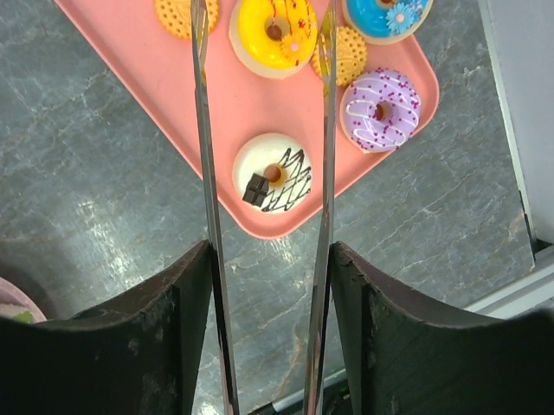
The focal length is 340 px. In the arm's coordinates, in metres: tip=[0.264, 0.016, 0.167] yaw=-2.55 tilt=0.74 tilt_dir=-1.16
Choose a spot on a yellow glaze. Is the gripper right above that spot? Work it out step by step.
Yellow glaze: at (286, 54)
Spot straight below the gripper: (243, 201)
Gap right in the picture ~ 0.032 m
Gap up in the picture ~ 0.116 m
Picture right, in the arm's axes = (cos(yaw), sin(yaw)) = (cos(-2.55), sin(-2.55)) = (-0.830, -0.558)
Picture up, in the arm's axes = (-sin(yaw), cos(yaw)) = (0.558, -0.830)
Move = gap right * picture right + gap up * picture up = 0.032 * (-0.830, -0.558) + 0.116 * (0.558, -0.830) = (0.038, -0.114) m
Target = tip + move = (0.264, 0.016) + (0.038, -0.114) = (0.302, -0.098) m
Length of the move = sqrt(0.038**2 + (-0.114)**2) = 0.120 m
Lined up (within 0.02 m)? 0.120 >= 0.02, so no
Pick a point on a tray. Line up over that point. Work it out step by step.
Tray: at (251, 105)
Spot straight below the gripper: (243, 201)
Gap right in the picture ~ 0.008 m
Gap up in the picture ~ 0.082 m
Picture right, in the arm's axes = (cos(yaw), sin(yaw)) = (cos(-2.55), sin(-2.55)) = (-0.830, -0.558)
Picture up, in the arm's axes = (-sin(yaw), cos(yaw)) = (0.558, -0.830)
Move = gap right * picture right + gap up * picture up = 0.008 * (-0.830, -0.558) + 0.082 * (0.558, -0.830) = (0.039, -0.073) m
Target = tip + move = (0.264, 0.016) + (0.039, -0.073) = (0.303, -0.057) m
Length of the move = sqrt(0.039**2 + (-0.073)**2) = 0.083 m
Lined up already (within 0.02 m)? 0.083 >= 0.02, so no
